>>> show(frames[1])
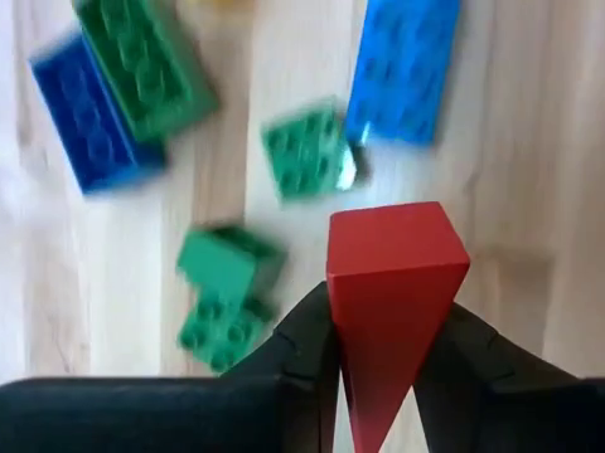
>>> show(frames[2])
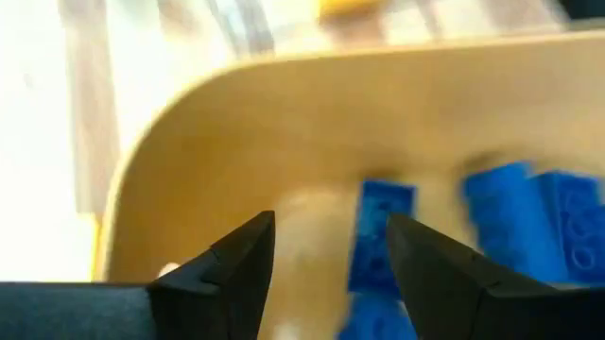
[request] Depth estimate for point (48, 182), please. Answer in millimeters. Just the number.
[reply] 220
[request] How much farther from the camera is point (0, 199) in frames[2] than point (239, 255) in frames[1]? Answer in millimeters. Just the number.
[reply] 61
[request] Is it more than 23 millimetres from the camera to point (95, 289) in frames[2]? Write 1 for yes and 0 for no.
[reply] 1
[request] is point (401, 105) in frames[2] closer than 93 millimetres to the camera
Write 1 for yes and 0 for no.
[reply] 0
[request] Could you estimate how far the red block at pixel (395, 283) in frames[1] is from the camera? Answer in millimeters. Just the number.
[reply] 72
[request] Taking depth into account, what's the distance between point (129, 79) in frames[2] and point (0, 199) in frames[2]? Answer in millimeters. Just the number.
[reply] 125
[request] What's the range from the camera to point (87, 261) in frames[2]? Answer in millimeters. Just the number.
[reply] 203
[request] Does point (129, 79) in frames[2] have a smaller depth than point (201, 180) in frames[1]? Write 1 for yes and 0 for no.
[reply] 0
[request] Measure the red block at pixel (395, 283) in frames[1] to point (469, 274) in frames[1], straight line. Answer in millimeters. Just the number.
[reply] 102
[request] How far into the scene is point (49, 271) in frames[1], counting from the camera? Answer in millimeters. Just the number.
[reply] 230
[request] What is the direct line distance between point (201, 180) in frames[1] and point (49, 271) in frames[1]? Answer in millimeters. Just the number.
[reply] 106
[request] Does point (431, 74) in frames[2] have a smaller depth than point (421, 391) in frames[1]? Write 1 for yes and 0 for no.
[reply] 0
